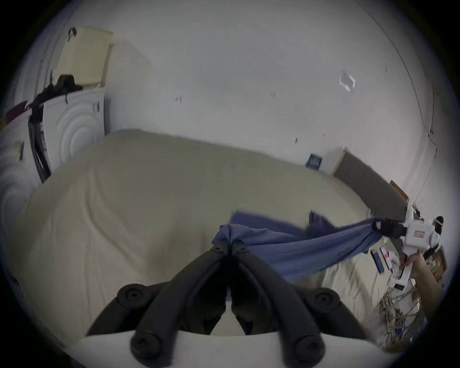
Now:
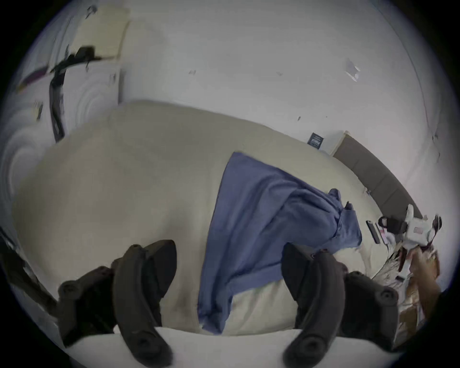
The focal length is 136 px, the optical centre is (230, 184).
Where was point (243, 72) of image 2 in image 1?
[233, 95]
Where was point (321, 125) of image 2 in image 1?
[319, 144]
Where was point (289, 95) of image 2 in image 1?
[283, 116]
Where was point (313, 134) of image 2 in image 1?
[312, 155]
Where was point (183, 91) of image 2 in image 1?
[170, 119]
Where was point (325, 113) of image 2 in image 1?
[323, 131]
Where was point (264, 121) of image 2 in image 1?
[258, 147]
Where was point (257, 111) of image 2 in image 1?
[250, 136]
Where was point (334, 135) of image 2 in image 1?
[332, 153]
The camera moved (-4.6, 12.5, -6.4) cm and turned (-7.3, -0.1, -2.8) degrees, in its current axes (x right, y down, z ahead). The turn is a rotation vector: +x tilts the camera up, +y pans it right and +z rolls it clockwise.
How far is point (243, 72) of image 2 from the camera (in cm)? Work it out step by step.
Match in image 1: (233, 95)
Lens distortion: too large to triangulate
Estimated depth ≈ 80.1 cm
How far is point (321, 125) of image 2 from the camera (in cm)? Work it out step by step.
Match in image 1: (319, 144)
Lens distortion: too large to triangulate
Estimated depth ≈ 108.6 cm
